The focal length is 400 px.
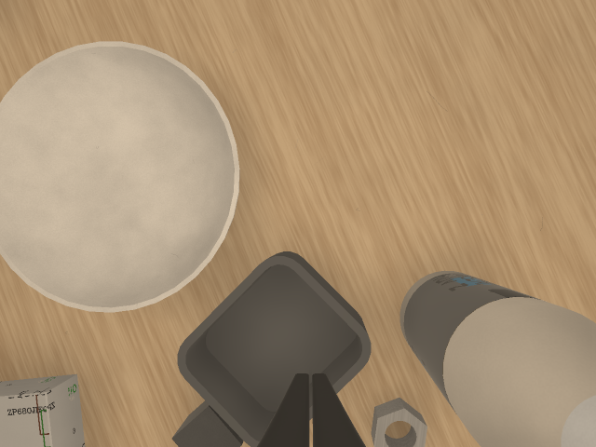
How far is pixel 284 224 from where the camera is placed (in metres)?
0.28

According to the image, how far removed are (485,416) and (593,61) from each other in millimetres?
253

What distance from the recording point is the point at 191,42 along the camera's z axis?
28.9 cm

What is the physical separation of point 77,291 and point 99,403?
0.09m

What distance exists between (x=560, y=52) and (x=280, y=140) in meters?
0.20

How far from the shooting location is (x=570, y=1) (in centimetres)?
27.1

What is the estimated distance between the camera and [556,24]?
271 millimetres

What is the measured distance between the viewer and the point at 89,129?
0.28 meters

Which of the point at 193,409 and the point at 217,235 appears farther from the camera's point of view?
the point at 193,409

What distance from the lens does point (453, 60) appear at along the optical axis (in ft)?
0.91

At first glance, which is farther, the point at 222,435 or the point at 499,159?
the point at 499,159

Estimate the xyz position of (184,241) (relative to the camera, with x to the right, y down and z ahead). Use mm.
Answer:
(-78, 13, 278)

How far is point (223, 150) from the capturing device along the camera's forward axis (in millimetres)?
263

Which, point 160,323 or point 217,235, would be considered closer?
point 217,235

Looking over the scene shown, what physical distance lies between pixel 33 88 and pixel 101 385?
20.8 centimetres

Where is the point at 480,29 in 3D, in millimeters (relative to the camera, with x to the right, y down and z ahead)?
(125, -133, 275)

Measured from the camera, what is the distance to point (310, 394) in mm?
258
